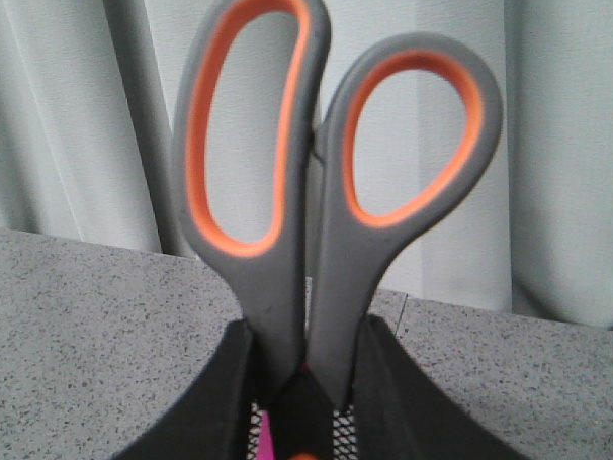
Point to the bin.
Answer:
[349, 435]

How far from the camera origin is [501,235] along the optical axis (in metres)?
0.331

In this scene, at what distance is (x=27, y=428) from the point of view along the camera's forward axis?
0.262 metres

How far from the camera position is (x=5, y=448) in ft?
0.823

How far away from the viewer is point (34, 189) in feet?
1.607

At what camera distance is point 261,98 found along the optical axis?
13.77 inches

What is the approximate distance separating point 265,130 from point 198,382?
29.0cm

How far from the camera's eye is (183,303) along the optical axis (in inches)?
14.13

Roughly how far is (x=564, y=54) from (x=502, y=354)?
18.4cm

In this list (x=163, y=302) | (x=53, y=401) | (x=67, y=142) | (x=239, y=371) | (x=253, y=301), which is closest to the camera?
(x=239, y=371)

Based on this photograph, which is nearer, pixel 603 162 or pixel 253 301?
pixel 253 301

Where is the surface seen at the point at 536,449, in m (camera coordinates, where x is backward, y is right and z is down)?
(-0.244, 0.112, 0.107)

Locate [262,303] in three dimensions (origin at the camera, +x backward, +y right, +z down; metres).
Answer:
(-0.117, -0.010, 0.017)

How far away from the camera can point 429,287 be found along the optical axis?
1.146ft

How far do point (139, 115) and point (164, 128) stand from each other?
2.3cm

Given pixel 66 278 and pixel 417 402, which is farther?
pixel 66 278

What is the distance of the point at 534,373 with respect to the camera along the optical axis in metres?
0.290

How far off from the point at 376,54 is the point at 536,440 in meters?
0.220
